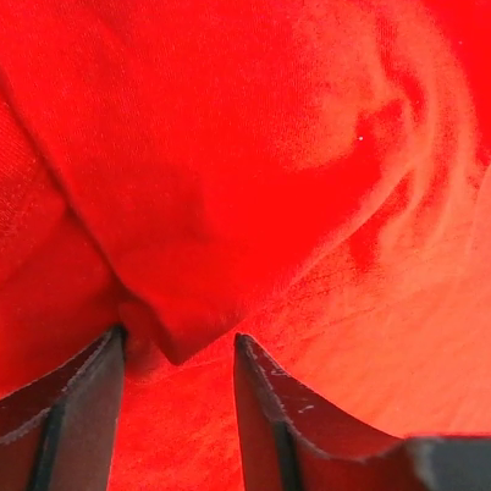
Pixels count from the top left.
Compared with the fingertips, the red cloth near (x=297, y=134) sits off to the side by 1.4 inches right.
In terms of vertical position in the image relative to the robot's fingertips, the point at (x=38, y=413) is further down.
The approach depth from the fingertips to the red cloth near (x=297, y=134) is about 1.8 inches.
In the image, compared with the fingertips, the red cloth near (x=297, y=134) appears higher.
